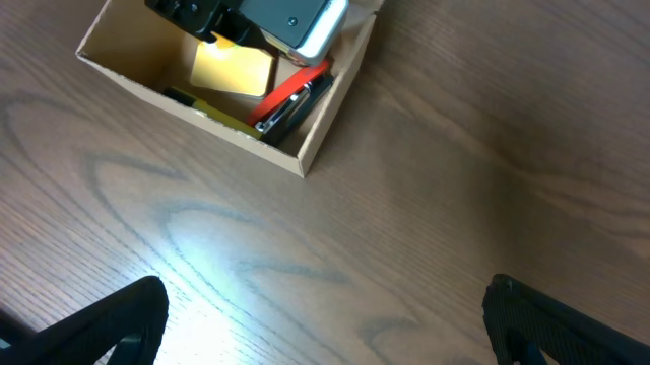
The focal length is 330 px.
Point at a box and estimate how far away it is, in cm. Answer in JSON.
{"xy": [138, 50], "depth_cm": 30.0}
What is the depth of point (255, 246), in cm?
33.0
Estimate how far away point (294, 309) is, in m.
0.32
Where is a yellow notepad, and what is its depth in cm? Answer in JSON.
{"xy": [231, 70], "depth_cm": 33.6}
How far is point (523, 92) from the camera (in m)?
0.36
